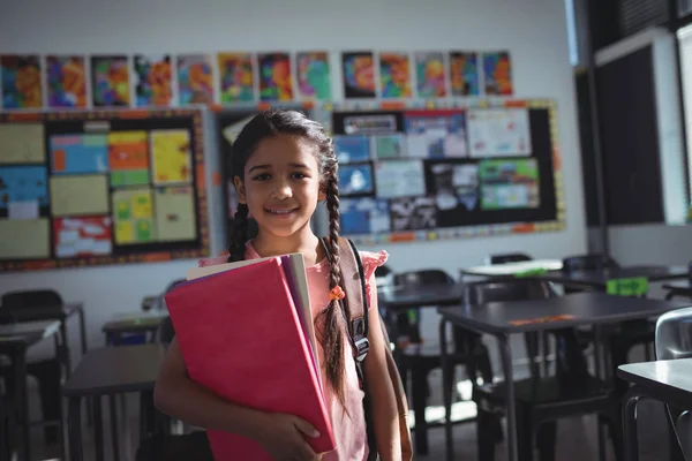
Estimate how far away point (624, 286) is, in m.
2.908
